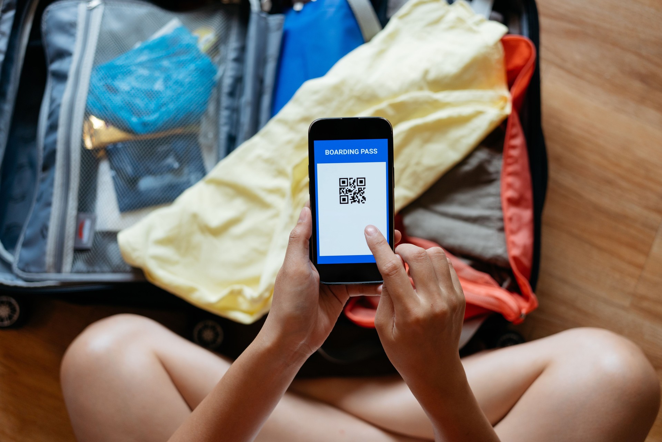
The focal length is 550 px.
Identify whichever of point [199, 374] and the black smartphone @ [349, 195] lies farther from the camera.

point [199, 374]

Next, the distance between the black smartphone @ [349, 195] and the blue plastic bag @ [153, 85]. [cm]

30.3

Find the distance between the gray folded clothing @ [465, 206] and the camera. [cm]

64.5

From point [199, 374], how far is the gray folded clothing @ [465, 206] (cm)?

35.7

What is the true 3D distance from point [228, 262] to point [4, 316] (cm)?

31.4

what depth is the blue plastic bag @ [153, 85] at
[cm]

64.5

Distance of point [4, 316] from the lens (cm)?

70.0

